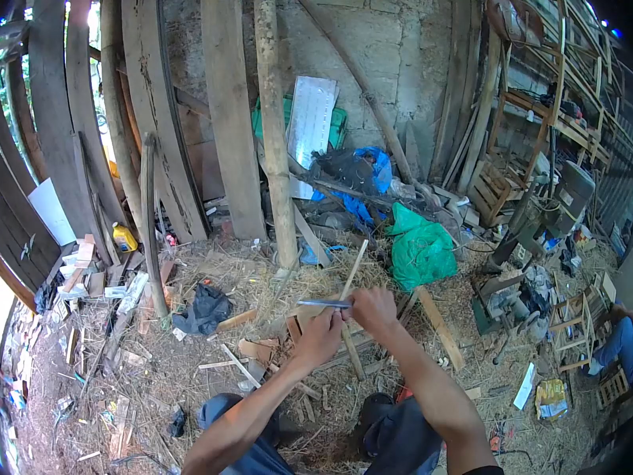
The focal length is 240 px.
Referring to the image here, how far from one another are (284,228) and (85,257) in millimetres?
1134

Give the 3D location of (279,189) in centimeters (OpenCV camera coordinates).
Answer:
(-13.5, -17.7, 88.3)

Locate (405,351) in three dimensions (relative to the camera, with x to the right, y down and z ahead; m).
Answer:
(0.141, 0.176, 0.332)

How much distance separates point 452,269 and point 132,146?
179.8 cm

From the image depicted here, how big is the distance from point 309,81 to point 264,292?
42.45 inches

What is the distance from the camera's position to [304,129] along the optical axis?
47.28 inches

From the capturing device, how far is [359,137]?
1.415 meters

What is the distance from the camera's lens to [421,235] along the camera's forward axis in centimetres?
96.9

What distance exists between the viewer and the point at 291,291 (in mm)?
943

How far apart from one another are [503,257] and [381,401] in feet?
2.415

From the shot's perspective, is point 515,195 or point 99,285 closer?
point 99,285

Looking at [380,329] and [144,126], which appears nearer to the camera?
[380,329]

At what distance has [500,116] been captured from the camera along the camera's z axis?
1070mm

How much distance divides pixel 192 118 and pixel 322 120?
77.0 centimetres

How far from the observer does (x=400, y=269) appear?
3.092 ft

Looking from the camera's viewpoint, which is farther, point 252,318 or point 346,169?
point 346,169

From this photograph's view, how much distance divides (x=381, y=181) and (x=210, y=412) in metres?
1.227

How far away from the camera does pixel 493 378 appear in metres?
0.687

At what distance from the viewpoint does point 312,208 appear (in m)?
1.275

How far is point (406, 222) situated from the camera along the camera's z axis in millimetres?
990

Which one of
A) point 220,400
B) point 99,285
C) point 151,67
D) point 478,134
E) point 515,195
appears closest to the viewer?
point 220,400

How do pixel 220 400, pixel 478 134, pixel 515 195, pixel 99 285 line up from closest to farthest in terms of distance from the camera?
1. pixel 220 400
2. pixel 99 285
3. pixel 515 195
4. pixel 478 134

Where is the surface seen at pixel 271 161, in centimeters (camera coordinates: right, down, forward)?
(-16.1, -27.8, 84.8)
